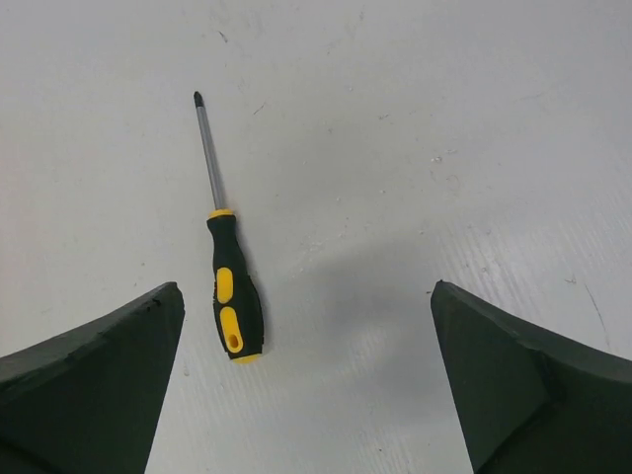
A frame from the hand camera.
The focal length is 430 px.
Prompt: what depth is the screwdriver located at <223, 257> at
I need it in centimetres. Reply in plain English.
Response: I'd estimate 28.3cm.

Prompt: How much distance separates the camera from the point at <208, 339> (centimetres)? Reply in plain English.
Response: 30.0cm or so.

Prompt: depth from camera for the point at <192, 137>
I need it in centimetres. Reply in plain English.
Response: It's 32.3cm away.

